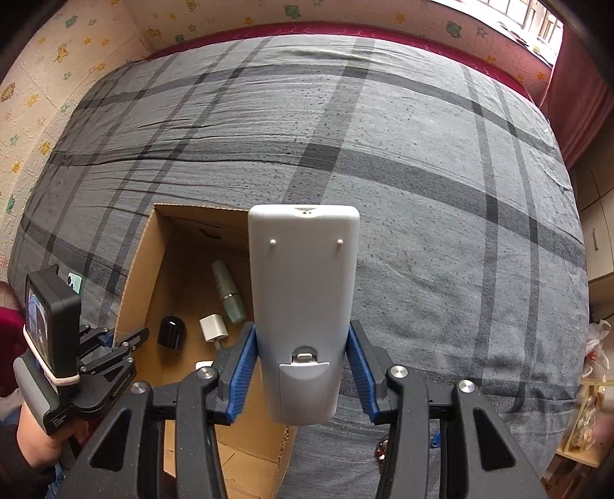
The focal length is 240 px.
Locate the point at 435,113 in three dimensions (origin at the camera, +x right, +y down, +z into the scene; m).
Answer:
(0.274, -0.316, 0.356)

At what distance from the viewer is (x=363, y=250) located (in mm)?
300

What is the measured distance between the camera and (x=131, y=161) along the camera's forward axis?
0.418 metres

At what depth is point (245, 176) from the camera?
357 mm

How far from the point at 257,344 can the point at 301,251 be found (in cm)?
5.1

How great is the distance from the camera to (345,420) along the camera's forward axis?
245 mm

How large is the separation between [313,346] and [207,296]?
24.7cm

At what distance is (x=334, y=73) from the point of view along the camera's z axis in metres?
0.407

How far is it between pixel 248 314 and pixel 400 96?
509 millimetres

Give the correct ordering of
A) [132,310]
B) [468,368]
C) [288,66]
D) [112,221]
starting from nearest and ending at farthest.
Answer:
[132,310] < [468,368] < [112,221] < [288,66]

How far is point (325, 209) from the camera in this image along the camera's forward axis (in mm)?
92

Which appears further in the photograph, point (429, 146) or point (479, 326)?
point (429, 146)

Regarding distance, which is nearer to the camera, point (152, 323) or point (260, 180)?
point (152, 323)

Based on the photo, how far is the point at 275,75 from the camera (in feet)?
1.405

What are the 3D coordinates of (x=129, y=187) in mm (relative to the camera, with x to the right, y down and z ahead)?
(-377, -173, 393)

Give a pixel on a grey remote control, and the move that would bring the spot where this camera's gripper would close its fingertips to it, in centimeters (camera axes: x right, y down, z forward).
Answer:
[302, 291], offset (-0.1, -2.6, -3.3)

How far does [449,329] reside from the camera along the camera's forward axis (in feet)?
0.860

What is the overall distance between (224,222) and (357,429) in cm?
29.3

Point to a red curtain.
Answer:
[576, 107]
